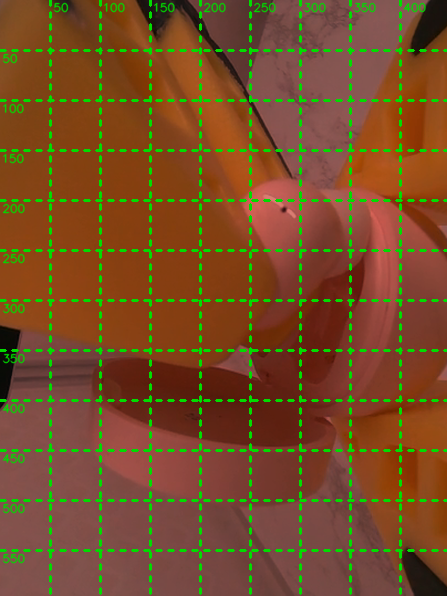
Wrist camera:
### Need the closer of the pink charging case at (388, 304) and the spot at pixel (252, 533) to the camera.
the pink charging case at (388, 304)

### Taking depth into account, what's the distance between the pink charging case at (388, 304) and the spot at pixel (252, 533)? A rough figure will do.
598 mm

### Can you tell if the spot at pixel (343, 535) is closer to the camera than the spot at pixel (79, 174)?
nope

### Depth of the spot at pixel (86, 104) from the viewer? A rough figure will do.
39 mm

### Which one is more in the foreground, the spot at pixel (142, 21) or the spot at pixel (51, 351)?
the spot at pixel (142, 21)

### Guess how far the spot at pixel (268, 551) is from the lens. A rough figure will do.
533 mm

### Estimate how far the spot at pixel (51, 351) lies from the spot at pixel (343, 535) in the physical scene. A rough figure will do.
564 mm

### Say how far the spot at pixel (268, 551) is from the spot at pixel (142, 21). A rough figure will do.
596 mm

